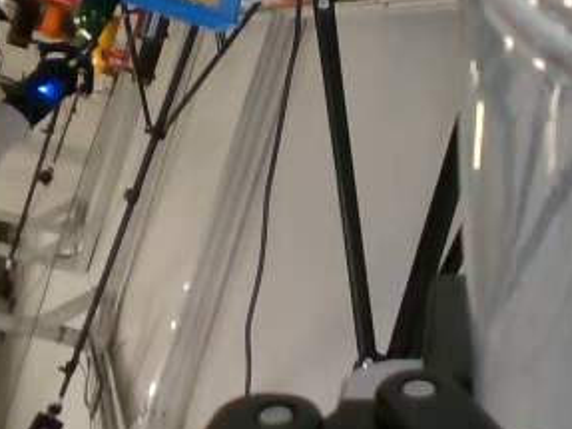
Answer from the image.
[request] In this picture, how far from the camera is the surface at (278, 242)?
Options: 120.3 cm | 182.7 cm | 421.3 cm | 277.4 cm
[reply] 277.4 cm
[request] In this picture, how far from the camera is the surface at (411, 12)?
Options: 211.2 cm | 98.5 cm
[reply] 211.2 cm
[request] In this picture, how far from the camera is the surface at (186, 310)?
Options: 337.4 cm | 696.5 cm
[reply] 337.4 cm
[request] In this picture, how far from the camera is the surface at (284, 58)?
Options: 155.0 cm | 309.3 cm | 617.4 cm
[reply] 309.3 cm
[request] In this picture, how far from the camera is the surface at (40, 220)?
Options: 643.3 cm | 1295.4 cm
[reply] 643.3 cm
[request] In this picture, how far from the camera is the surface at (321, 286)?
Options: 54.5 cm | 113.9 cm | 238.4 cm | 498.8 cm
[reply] 238.4 cm
